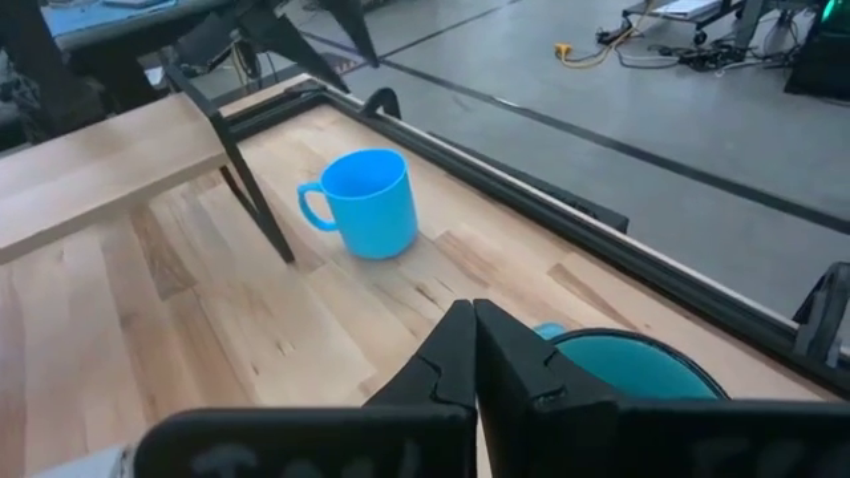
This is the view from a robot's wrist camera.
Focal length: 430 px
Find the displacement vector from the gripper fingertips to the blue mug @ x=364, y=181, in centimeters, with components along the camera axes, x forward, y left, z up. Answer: 35.1, 7.7, 8.2
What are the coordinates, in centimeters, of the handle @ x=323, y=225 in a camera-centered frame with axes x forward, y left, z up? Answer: 47.3, 11.3, 1.7
